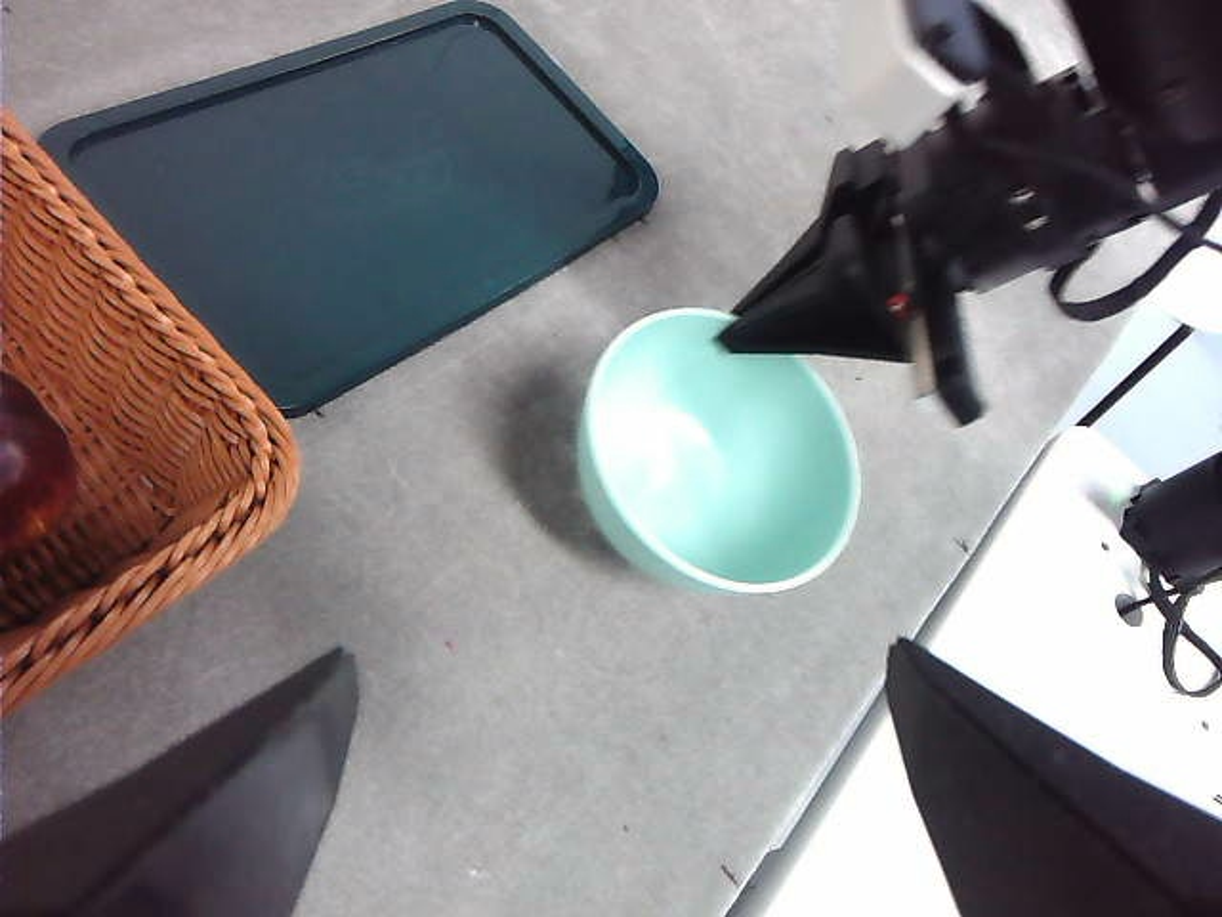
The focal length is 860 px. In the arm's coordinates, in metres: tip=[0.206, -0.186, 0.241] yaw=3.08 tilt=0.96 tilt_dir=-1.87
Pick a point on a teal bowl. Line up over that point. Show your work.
Teal bowl: at (715, 453)
Spot straight below the gripper: (429, 871)
Error right in the image ~ 0.108 m
Error up in the image ~ 0.177 m
Image right, in the arm's axes = (cos(yaw), sin(yaw)) = (cos(3.08), sin(3.08)) = (-0.998, 0.062)
Image up, in the arm's axes = (-sin(yaw), cos(yaw)) = (-0.062, -0.998)
Move = error right * image right + error up * image up = 0.108 * (-0.998, 0.062) + 0.177 * (-0.062, -0.998) = (-0.119, -0.170) m
New position = tip + move = (0.206, -0.186) + (-0.119, -0.170) = (0.087, -0.356) m
Length of the move = sqrt((-0.119)**2 + (-0.170)**2) = 0.208 m
Lined up before the move (within 0.02 m)? 0.208 >= 0.02, so no
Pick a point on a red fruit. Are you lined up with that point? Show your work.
Red fruit: at (35, 453)
Spot straight below the gripper: (429, 871)
Error right in the image ~ -0.136 m
Error up in the image ~ 0.100 m
Image right, in the arm's axes = (cos(yaw), sin(yaw)) = (cos(3.08), sin(3.08)) = (-0.998, 0.062)
Image up, in the arm's axes = (-sin(yaw), cos(yaw)) = (-0.062, -0.998)
Move = error right * image right + error up * image up = -0.136 * (-0.998, 0.062) + 0.100 * (-0.062, -0.998) = (0.130, -0.108) m
New position = tip + move = (0.206, -0.186) + (0.130, -0.108) = (0.336, -0.294) m
Length of the move = sqrt(0.130**2 + (-0.108)**2) = 0.169 m
Lined up (within 0.02 m)? 0.169 >= 0.02, so no
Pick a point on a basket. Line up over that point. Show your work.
Basket: at (184, 449)
Spot straight below the gripper: (429, 871)
Error right in the image ~ -0.104 m
Error up in the image ~ 0.123 m
Image right, in the arm's axes = (cos(yaw), sin(yaw)) = (cos(3.08), sin(3.08)) = (-0.998, 0.062)
Image up, in the arm's axes = (-sin(yaw), cos(yaw)) = (-0.062, -0.998)
Move = error right * image right + error up * image up = -0.104 * (-0.998, 0.062) + 0.123 * (-0.062, -0.998) = (0.096, -0.129) m
New position = tip + move = (0.206, -0.186) + (0.096, -0.129) = (0.302, -0.315) m
Length of the move = sqrt(0.096**2 + (-0.129)**2) = 0.161 m
Lined up before the move (within 0.02 m)? 0.161 >= 0.02, so no
